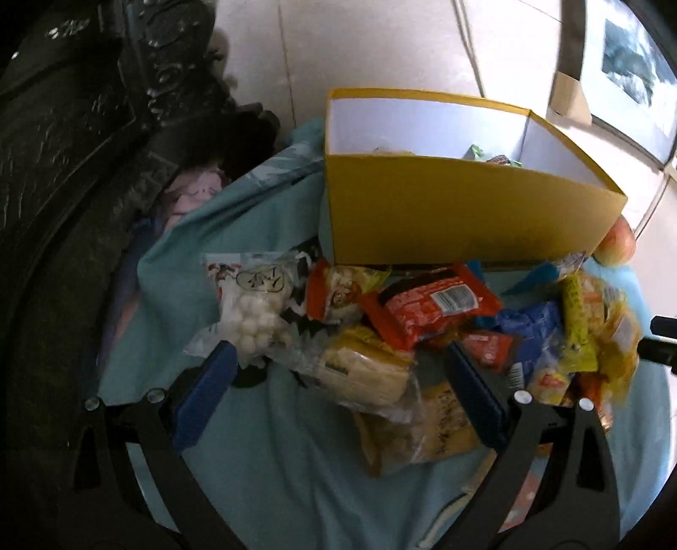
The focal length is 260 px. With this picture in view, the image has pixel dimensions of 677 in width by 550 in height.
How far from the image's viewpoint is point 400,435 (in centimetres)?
12.3

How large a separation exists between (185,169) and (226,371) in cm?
36.4

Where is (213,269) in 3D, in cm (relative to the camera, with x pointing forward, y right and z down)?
(19.2, -9.9, 0.0)

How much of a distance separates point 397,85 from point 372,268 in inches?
11.91

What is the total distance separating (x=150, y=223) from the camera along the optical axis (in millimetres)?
261

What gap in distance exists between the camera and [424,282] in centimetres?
17.6

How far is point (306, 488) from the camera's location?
127mm

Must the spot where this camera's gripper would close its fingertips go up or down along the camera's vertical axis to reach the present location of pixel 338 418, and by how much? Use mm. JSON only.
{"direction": "down", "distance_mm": 70}

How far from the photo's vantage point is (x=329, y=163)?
14.9 centimetres

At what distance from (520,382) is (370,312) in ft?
0.41

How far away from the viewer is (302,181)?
0.31 metres

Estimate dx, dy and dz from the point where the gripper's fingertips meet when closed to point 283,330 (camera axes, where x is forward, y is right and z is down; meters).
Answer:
(0.043, -0.037, 0.007)

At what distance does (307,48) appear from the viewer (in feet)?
0.90

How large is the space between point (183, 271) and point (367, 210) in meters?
0.19

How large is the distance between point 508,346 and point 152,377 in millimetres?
277

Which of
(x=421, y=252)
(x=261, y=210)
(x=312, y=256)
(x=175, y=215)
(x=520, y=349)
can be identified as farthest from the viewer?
(x=175, y=215)

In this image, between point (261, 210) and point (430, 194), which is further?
point (261, 210)

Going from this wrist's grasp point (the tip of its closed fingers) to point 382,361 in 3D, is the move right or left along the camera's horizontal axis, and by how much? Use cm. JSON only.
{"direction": "right", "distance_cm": 2.3}

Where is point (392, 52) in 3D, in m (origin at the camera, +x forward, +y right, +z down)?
(0.275, 0.080, -0.318)

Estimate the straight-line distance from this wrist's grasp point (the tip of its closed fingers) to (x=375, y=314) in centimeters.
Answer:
4.2

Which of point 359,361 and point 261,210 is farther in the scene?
point 261,210

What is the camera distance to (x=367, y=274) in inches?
8.33

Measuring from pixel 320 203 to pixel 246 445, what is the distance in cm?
24.9

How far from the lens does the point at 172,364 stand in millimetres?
176

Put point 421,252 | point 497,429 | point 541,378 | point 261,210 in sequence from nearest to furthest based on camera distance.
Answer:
point 497,429, point 541,378, point 421,252, point 261,210

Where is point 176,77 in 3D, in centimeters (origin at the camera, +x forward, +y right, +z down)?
(22.2, -21.2, -25.4)

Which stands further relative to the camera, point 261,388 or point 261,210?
point 261,210
